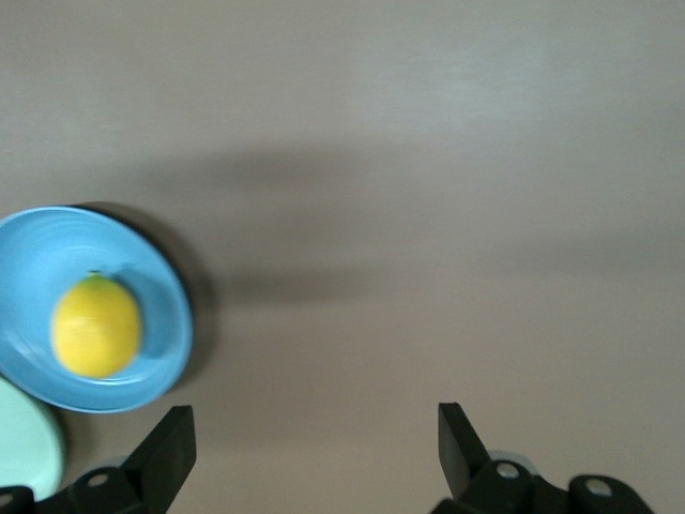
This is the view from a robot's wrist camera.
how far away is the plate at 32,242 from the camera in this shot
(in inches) approx. 14.1 in
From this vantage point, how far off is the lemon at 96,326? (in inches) approx. 12.9 in
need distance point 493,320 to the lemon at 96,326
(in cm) approx. 33.2 cm
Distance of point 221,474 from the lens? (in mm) approx. 437 mm
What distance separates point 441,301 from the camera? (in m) approx. 0.364 m
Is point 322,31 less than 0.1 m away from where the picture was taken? no
